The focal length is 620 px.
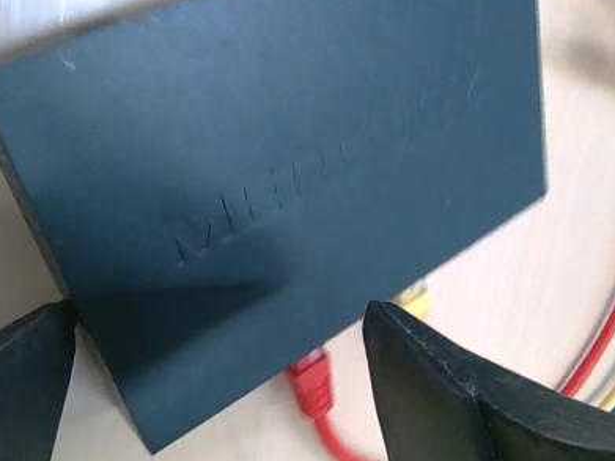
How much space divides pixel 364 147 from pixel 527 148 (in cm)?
7.3

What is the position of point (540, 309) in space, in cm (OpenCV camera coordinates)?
(10.3, 3.5, 28.5)

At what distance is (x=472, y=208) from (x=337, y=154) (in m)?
0.060

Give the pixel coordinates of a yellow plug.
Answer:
(416, 302)

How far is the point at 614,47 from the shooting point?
26.4cm

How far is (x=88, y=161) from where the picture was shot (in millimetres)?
119

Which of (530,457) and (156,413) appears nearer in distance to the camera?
(530,457)

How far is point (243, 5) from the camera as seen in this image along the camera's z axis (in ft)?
0.433

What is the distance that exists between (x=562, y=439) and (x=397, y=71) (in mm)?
112

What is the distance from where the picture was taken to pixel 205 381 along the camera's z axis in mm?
152

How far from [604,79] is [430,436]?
8.42 inches

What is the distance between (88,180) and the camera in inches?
4.70

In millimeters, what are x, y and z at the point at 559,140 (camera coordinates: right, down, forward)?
(100, -36, 259)

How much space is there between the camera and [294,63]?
0.142 metres

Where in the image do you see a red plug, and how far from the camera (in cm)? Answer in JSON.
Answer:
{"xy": [313, 379], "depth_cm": 20.2}

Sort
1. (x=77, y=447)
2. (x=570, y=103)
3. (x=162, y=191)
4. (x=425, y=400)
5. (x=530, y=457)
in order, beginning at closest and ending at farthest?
1. (x=530, y=457)
2. (x=425, y=400)
3. (x=162, y=191)
4. (x=77, y=447)
5. (x=570, y=103)

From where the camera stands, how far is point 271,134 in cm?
14.3

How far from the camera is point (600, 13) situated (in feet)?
0.827

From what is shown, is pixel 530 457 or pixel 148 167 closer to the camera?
pixel 530 457
